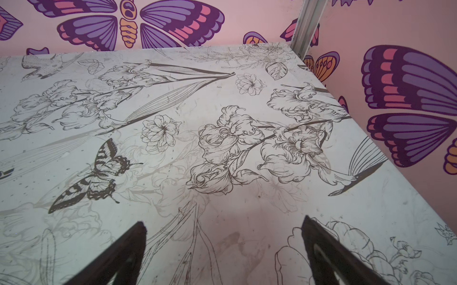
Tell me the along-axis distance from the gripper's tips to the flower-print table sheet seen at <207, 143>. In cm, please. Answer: 13.1 cm
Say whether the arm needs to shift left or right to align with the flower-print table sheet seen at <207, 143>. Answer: left
